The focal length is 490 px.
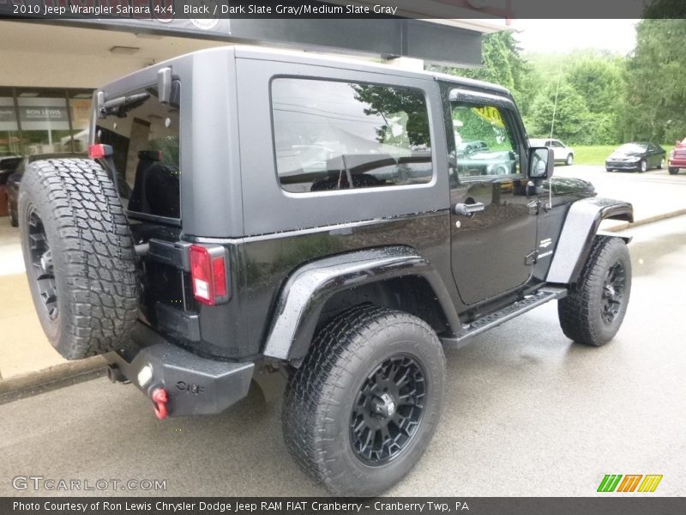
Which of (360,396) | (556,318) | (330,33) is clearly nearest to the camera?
(360,396)

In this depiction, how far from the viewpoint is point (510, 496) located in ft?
7.87

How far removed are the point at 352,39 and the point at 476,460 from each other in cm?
938

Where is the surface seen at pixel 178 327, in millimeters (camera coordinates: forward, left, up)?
(2188, 728, -310)

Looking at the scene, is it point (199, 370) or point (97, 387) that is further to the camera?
point (97, 387)

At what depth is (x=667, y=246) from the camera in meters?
8.23

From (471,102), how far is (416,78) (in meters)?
0.54

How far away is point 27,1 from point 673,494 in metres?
8.34

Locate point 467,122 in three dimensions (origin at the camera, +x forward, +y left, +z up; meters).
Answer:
(3.01, -0.76, 0.82)

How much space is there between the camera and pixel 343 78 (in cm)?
233

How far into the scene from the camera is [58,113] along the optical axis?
1170 cm

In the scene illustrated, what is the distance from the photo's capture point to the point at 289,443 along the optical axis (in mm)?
2232

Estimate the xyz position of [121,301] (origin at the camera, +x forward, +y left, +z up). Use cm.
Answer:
(206, 93, -18)

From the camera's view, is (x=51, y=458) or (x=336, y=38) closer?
(x=51, y=458)

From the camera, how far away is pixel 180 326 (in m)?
2.17

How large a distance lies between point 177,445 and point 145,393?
0.85 m

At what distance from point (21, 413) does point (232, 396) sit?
2.08 metres

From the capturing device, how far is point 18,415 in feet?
10.5

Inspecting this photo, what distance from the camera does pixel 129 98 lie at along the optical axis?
2.47m

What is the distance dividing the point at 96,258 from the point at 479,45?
13.1m

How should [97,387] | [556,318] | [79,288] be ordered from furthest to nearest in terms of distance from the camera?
[556,318] → [97,387] → [79,288]

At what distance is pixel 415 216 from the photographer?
2.62 m

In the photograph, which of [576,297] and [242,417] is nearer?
[242,417]
